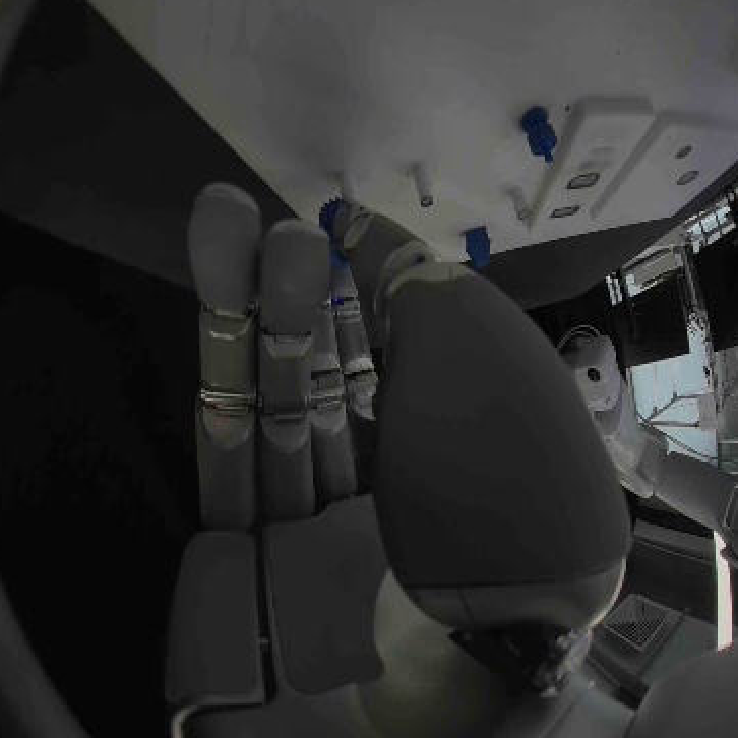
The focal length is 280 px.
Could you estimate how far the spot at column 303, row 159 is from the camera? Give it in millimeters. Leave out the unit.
110
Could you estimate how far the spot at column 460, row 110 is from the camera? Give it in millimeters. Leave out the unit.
92
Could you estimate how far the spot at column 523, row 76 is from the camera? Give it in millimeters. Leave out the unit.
72
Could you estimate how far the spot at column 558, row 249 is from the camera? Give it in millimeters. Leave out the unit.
253
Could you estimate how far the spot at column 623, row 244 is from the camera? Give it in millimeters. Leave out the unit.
256
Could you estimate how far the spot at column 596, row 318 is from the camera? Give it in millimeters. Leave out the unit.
1147
